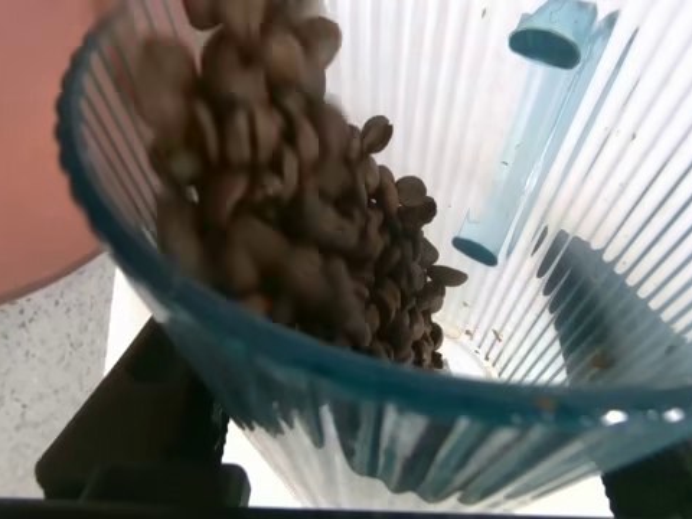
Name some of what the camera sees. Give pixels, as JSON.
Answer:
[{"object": "cup", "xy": [626, 215]}]

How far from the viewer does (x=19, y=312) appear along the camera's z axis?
193 millimetres

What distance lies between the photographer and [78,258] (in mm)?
86

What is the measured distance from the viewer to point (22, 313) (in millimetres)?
195

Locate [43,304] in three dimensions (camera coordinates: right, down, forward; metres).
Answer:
(-0.132, 0.020, 0.207)

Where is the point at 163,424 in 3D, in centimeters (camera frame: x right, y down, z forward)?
(-2.8, 2.5, 7.2)

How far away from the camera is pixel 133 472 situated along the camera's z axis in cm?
6.3

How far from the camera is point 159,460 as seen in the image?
0.066 meters

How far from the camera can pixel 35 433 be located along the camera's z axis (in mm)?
240

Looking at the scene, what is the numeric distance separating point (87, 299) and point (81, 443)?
199mm

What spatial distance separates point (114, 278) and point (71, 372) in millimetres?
54

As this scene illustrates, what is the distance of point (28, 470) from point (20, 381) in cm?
6.8

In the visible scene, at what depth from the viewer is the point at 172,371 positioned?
8.1cm

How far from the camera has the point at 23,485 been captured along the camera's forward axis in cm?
24.6
